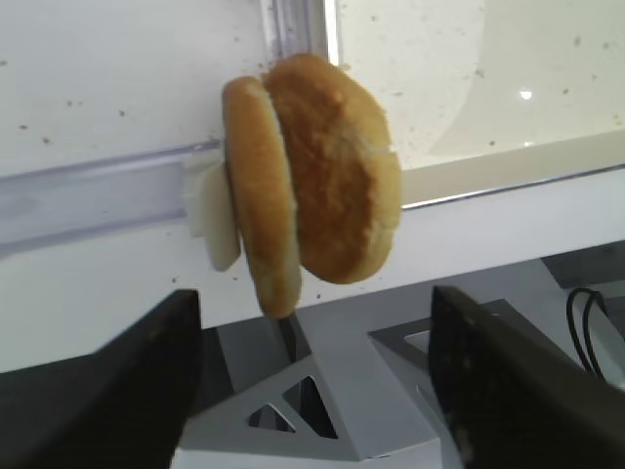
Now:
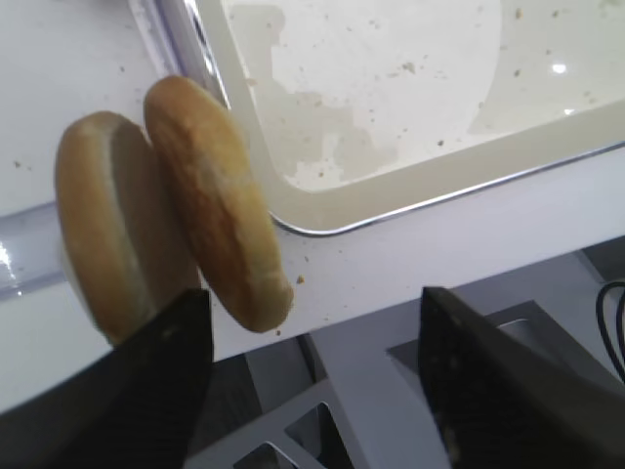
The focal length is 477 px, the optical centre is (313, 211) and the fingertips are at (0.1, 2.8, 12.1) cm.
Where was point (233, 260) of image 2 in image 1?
[346, 217]
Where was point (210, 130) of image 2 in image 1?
[359, 105]
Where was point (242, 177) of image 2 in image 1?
[385, 146]
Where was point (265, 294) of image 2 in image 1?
[376, 246]
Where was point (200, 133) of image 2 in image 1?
[350, 106]
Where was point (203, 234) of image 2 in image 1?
[308, 194]
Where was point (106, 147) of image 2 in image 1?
[272, 108]
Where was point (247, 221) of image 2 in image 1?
[384, 183]
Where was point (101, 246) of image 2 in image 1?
[275, 188]
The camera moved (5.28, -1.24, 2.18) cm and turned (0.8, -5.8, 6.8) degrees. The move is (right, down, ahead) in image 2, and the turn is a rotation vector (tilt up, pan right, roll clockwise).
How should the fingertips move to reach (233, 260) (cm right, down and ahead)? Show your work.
In image 1: (346, 217)
Lens distortion: small
Without the rotation = (346, 217) rotated by (-0.8, 5.8, -6.8) degrees = (396, 217)
Disparity in x = 396 - 233 = 163 px
Pixels from centre = 396 - 313 = 83 px
Depth = (focal length × move right - pixels from centre × move ahead) / disparity = (477 × 5.28 - 83 × 2.18) / 163 = (2518.56 - 180.94) / 163 = 2337.62 / 163 = 14.3 cm
Right of the camera = (x - centre x) × depth / focal length = (233 - 313) × 14.3 / 477 = -2.4 cm
Down from the camera = (y - centre y) × depth / focal length = (260 - 211) × 14.3 / 477 = 1.5 cm
Offset = (right, down, depth) - fingertips = (-2.4, 1.5, 14.3) - (0.1, 2.8, 12.1) = (-2.5, -1.3, 2.2) cm
Would the fingertips close on that exact spot? no
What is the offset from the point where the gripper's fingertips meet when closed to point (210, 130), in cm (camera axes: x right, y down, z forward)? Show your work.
In image 1: (359, 105)
Lens distortion: small
Without the rotation = (359, 105) rotated by (-0.8, 5.8, -6.8) degrees = (395, 103)
Disparity in x = 395 - 210 = 185 px
Pixels from centre = 395 - 313 = 82 px
Depth = (focal length × move right - pixels from centre × move ahead) / disparity = (477 × 5.28 - 82 × 2.18) / 185 = (2518.56 - 178.76) / 185 = 2339.8 / 185 = 12.6 cm
Right of the camera = (x - centre x) × depth / focal length = (210 - 313) × 12.6 / 477 = -2.7 cm
Down from the camera = (y - centre y) × depth / focal length = (130 - 211) × 12.6 / 477 = -2.1 cm
Offset = (right, down, depth) - fingertips = (-2.7, -2.1, 12.6) - (0.1, 2.8, 12.1) = (-2.8, -4.9, 0.5) cm
Would the fingertips close on that exact spot? no
